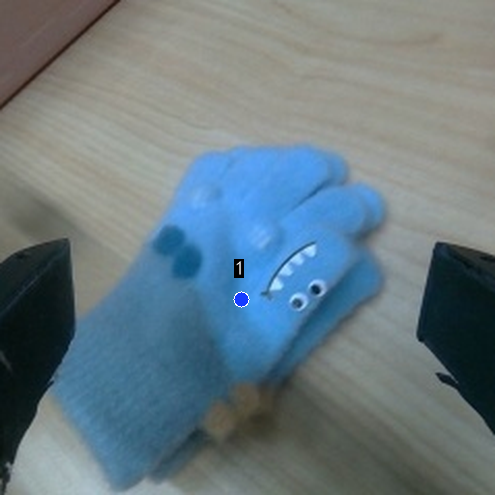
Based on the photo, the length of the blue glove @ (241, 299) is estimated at 5.6 inches.
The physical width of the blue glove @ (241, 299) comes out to 3.0 inches.
